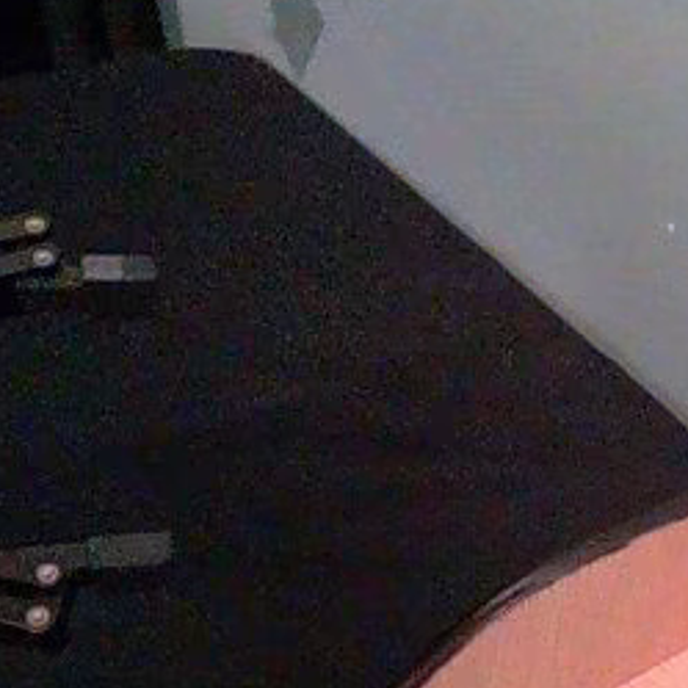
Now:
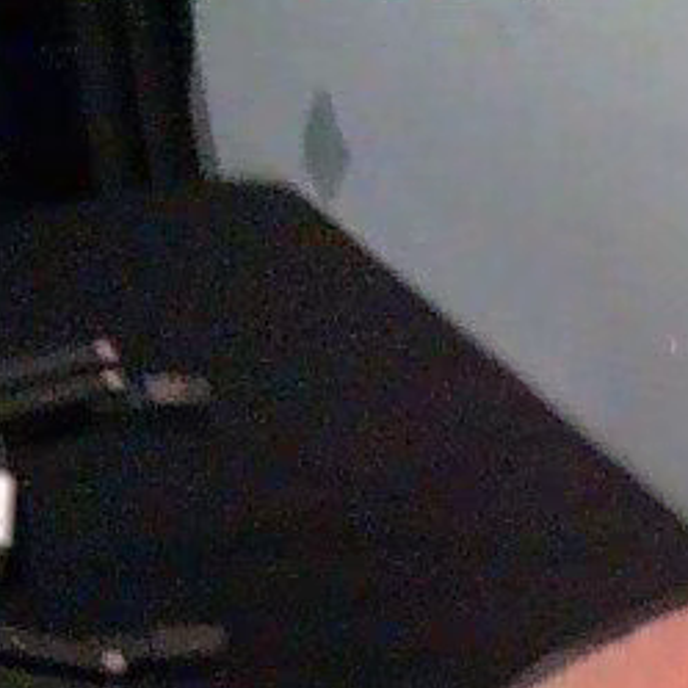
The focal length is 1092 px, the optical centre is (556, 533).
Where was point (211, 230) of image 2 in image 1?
[162, 100]
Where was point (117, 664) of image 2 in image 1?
[51, 576]
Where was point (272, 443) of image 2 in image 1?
[229, 332]
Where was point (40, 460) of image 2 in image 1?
out of view
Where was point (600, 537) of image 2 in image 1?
[583, 437]
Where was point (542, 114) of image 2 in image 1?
out of view
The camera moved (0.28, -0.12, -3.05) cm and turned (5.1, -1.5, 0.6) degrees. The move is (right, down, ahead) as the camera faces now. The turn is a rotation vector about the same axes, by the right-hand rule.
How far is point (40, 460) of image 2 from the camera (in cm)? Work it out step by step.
Match in image 1: out of view, so can't triangulate
Estimated depth ≈ 50.7 cm
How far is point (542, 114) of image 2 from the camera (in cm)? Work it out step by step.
Match in image 1: out of view, so can't triangulate
Estimated depth ≈ 49.9 cm
